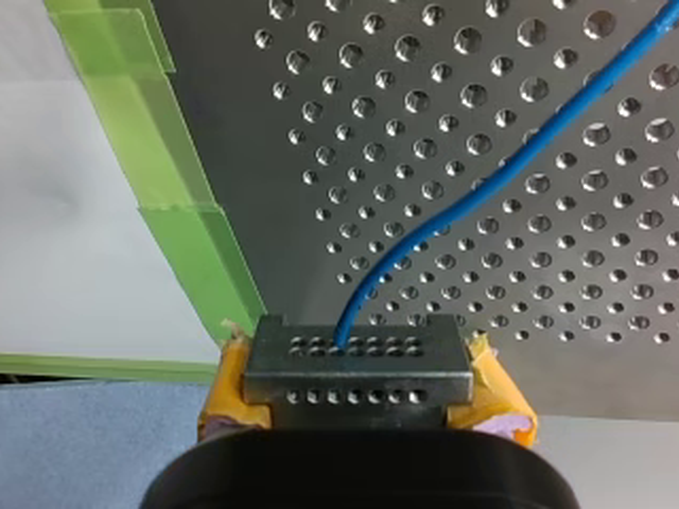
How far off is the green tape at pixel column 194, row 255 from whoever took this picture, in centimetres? about 32.8 centimetres
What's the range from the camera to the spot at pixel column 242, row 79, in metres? about 0.247 metres
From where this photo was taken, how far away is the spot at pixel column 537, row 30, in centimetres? about 20.9 centimetres
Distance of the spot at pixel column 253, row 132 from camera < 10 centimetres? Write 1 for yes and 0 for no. 0
